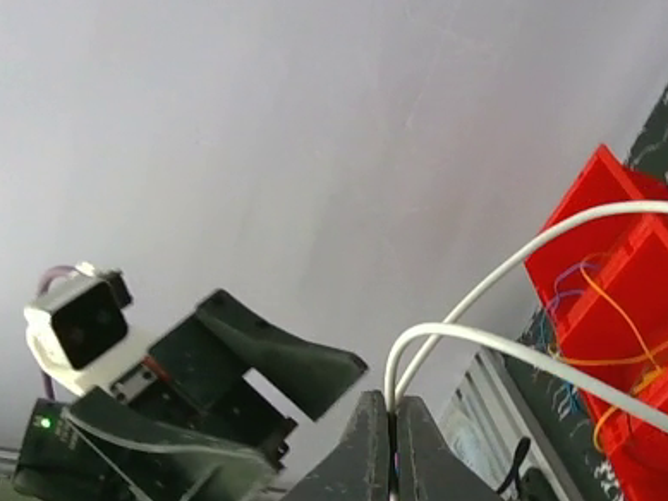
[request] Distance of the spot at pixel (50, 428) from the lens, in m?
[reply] In this image, the depth of the spot at pixel (50, 428) is roughly 0.411 m.
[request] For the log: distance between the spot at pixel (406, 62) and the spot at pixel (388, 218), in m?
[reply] The spot at pixel (406, 62) and the spot at pixel (388, 218) sit about 0.170 m from each other.
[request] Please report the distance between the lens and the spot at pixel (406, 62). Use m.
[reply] The spot at pixel (406, 62) sits 0.696 m from the camera.
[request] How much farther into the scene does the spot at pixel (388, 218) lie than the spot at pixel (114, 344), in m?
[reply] The range offset of the spot at pixel (388, 218) beyond the spot at pixel (114, 344) is 0.368 m.
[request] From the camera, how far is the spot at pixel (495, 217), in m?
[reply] The camera sees the spot at pixel (495, 217) at a depth of 0.781 m.
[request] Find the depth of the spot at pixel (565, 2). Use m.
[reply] The distance from the camera to the spot at pixel (565, 2) is 0.685 m.
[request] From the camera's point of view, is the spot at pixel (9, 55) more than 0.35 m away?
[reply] yep
